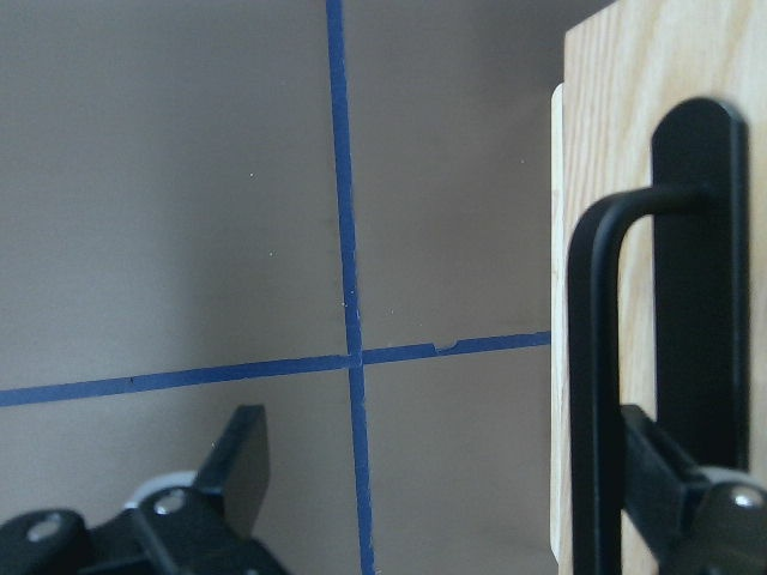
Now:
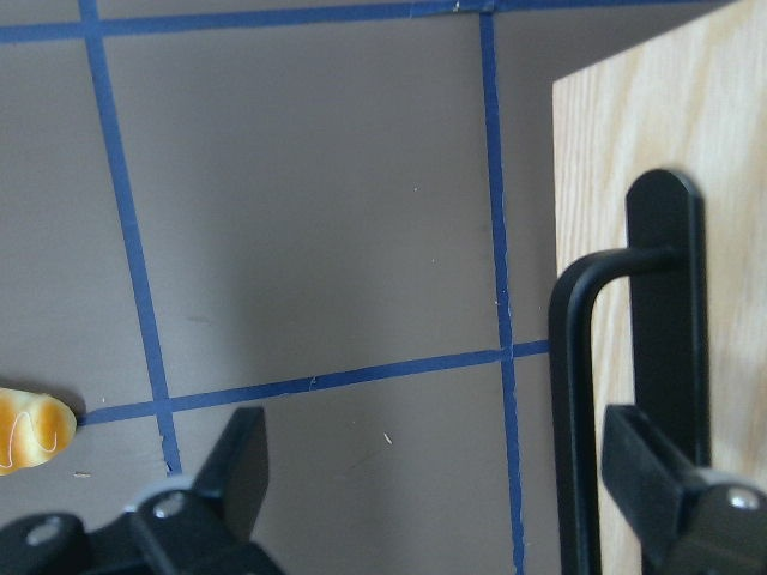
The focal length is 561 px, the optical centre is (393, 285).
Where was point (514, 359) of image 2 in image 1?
[363, 367]
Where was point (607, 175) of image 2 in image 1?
moved
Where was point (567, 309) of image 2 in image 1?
moved
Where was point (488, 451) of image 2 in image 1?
[333, 466]
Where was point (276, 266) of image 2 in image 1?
[88, 251]
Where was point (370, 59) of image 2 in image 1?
[200, 27]
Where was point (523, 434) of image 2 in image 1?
[373, 449]
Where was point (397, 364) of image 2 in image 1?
[229, 367]
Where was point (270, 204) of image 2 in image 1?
[81, 181]
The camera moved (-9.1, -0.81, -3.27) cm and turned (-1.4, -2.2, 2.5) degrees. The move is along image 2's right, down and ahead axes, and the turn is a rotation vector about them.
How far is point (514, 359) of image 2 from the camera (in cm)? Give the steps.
Same point in image 1: (363, 367)
Lens distortion: small
Corrected for the turn = (363, 367) rotated by (1.4, 2.2, -2.5) degrees = (388, 354)
Parallax in x = 388 - 514 = -126 px
Pixels from centre = 388 - 393 = -5 px
Depth = (focal length * move right - pixels from centre * move ahead) / parallax = (561 * (-9.1) - (-5) * (-3.27)) / (-126) = (-5105.1 - 16.35) / (-126) = -5121.45 / (-126) = 40.6 cm
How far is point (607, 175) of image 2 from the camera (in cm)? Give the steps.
Same point in image 1: it moved, so can't triangulate
Depth by eye ≈ 21.1 cm
